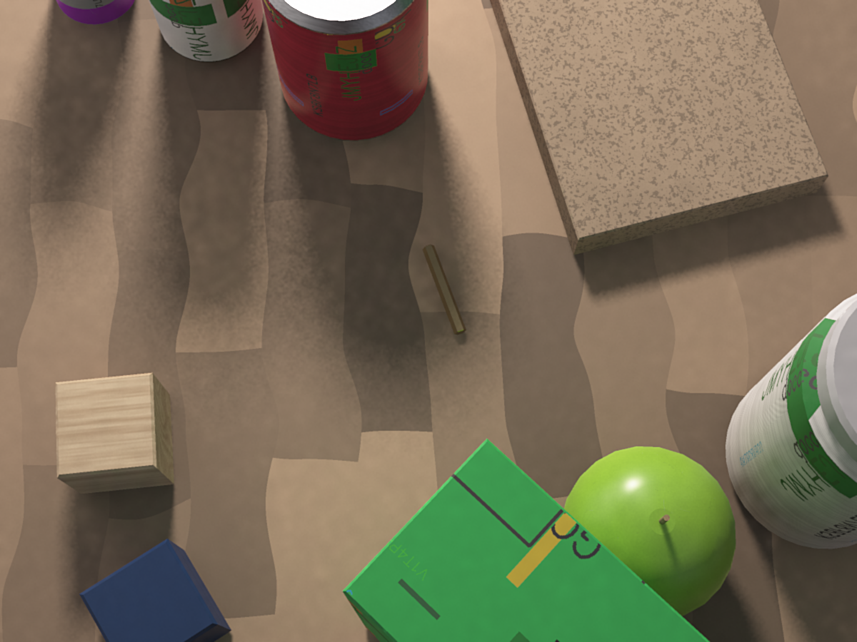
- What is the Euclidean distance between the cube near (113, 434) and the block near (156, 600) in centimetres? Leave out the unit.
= 7.3
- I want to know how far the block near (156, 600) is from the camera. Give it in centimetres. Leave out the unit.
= 51.4
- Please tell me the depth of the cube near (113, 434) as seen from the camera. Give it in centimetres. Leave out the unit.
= 53.5
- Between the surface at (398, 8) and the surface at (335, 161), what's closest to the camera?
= surface at (398, 8)
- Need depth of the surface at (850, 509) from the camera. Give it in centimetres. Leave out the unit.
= 47.5
